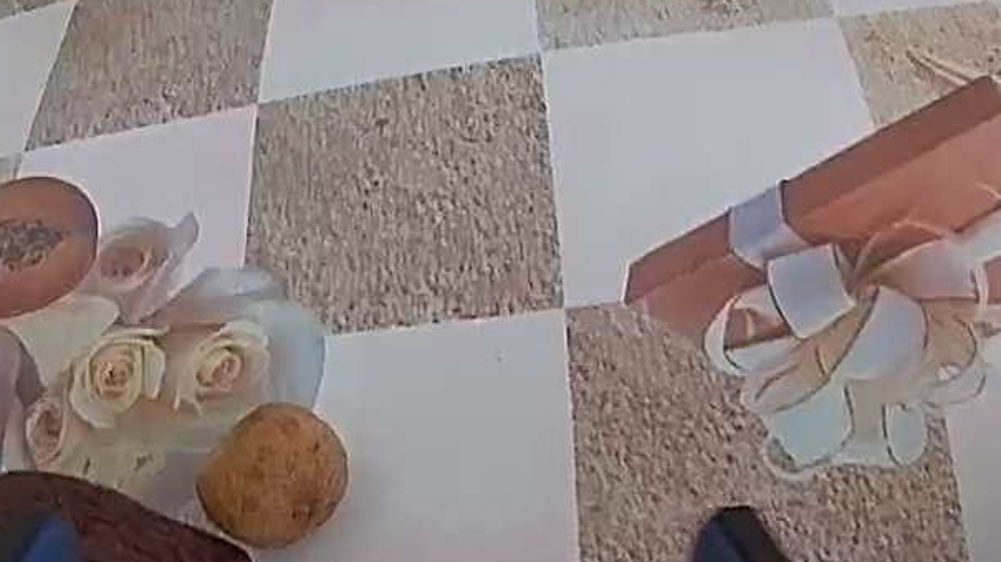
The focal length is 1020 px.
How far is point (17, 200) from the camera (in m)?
0.245
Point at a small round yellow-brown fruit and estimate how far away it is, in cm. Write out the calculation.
Location: (273, 480)
Endpoints: (230, 536), (322, 421)
Size in pixels = √((322 - 230)² + (536 - 421)²) = 147 px
Real size ≈ 2.5 cm
Depth = focal length × real size / size in pixels = 1020 × 2.5 / 147 = 17.3 cm
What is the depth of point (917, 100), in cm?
18.4
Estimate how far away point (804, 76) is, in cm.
19.5
